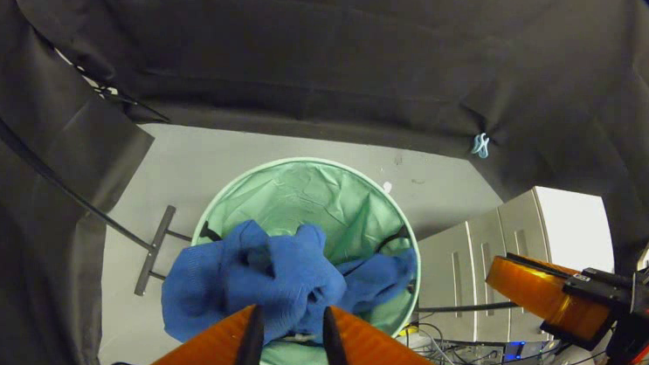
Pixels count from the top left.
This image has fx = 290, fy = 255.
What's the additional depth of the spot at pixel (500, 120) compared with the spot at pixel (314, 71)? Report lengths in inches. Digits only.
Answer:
5
